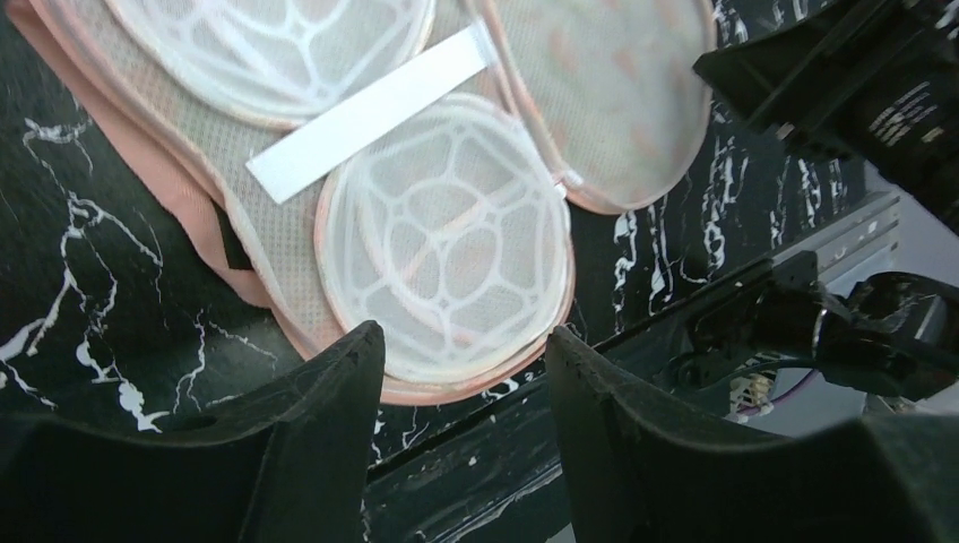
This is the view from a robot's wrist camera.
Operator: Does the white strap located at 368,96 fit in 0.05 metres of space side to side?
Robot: yes
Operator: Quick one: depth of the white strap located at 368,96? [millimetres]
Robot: 227 millimetres
